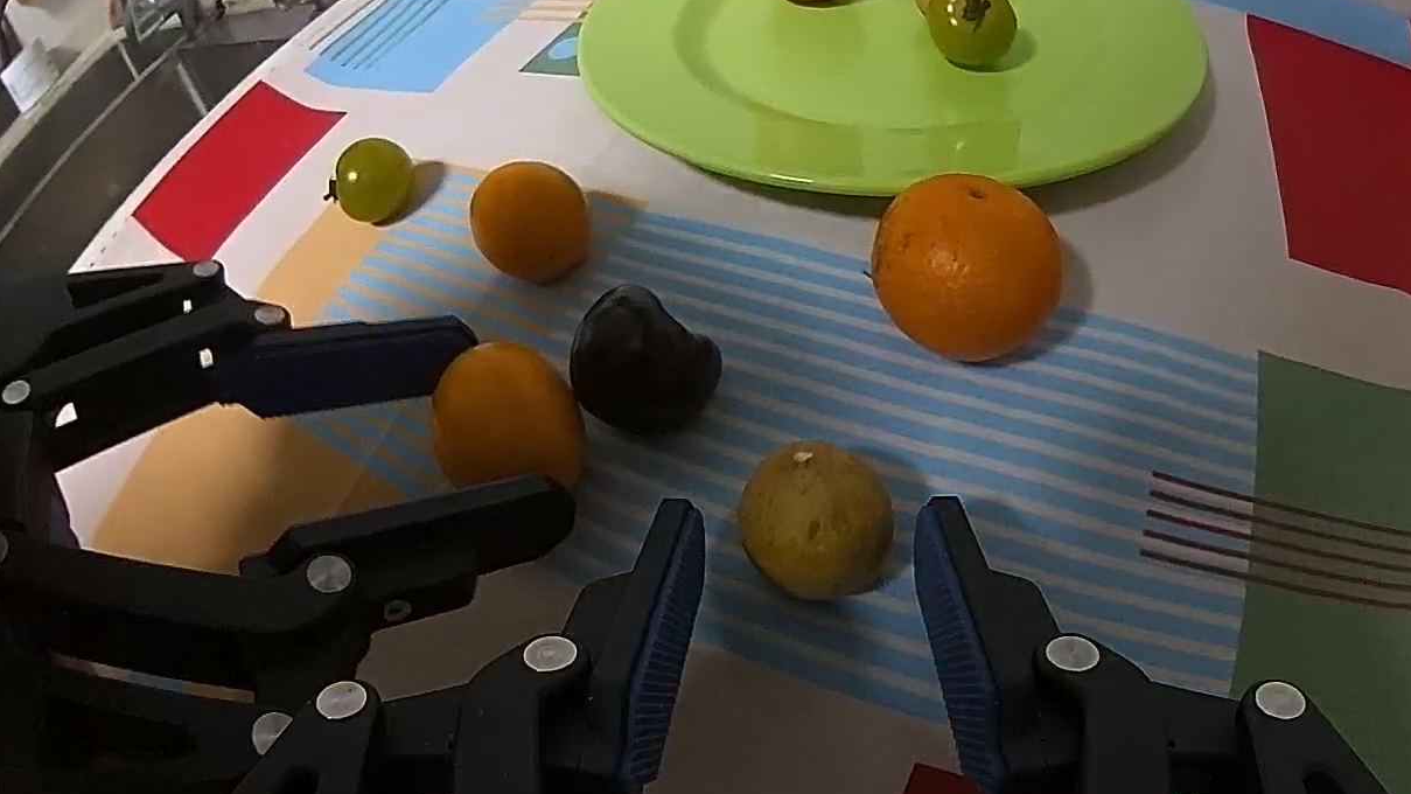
Input: Which is closer: the dark fruit at column 645, row 371, the green plate at column 742, row 82?
Output: The dark fruit.
Input: Tell me how far into the scene the green grape at column 374, row 176 sits, measured from the camera. [cm]
Output: Around 19.5 centimeters.
Input: To pick up the dark fruit at column 645, row 371, how wide is it across in cm?
Output: Around 3.1 centimeters.
